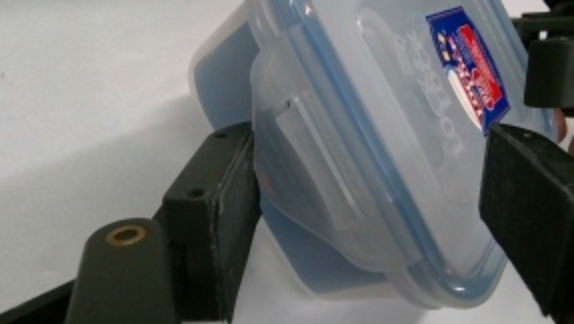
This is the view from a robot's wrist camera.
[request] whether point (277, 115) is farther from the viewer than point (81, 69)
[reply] Nope.
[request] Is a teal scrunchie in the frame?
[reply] Nope.
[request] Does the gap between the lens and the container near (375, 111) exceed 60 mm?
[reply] Yep.
